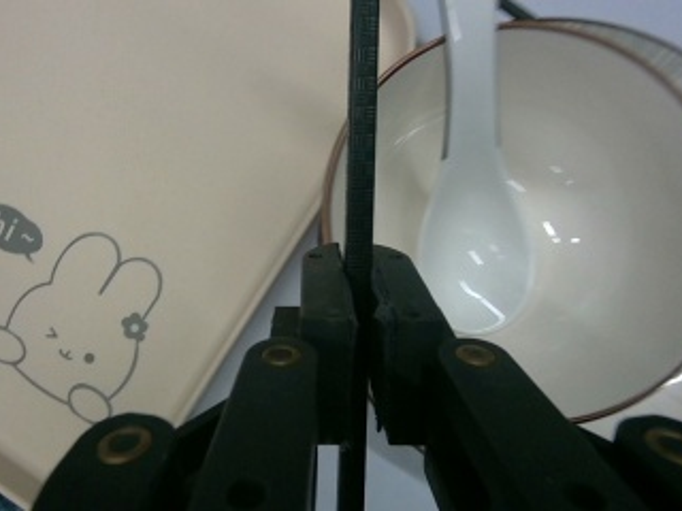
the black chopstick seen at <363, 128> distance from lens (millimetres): 85
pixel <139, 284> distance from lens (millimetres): 197
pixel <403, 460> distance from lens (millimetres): 196
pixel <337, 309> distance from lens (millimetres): 79
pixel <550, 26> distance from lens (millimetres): 139
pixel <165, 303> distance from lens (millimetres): 197
